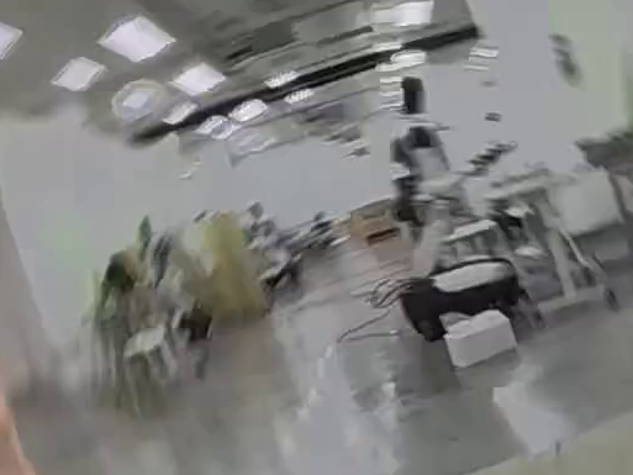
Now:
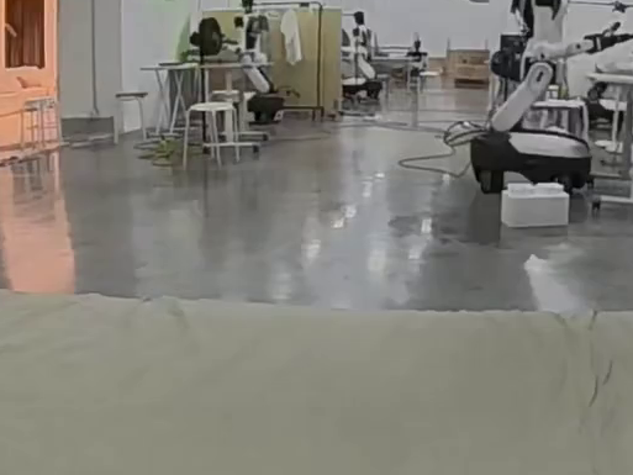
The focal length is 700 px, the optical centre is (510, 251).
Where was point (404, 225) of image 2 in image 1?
[367, 397]
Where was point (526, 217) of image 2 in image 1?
[475, 353]
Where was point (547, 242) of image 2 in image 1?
[504, 369]
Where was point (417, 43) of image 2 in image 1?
[319, 215]
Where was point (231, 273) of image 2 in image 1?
out of view
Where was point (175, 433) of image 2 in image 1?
out of view
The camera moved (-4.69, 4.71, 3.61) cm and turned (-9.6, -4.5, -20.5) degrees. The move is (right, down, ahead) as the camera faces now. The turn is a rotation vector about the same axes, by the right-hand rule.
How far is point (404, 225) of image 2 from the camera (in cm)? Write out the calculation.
Match in image 1: (367, 397)
Lens distortion: small
Corrected for the turn = (367, 397) rotated by (9.6, 4.5, 20.5) degrees = (404, 231)
Parallax in y = 231 - 225 = 6 px, too small to triangulate
Depth ≈ 341.9 cm
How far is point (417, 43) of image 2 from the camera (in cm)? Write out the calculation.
Match in image 1: (319, 215)
Lens distortion: too large to triangulate
Depth ≈ 666.5 cm
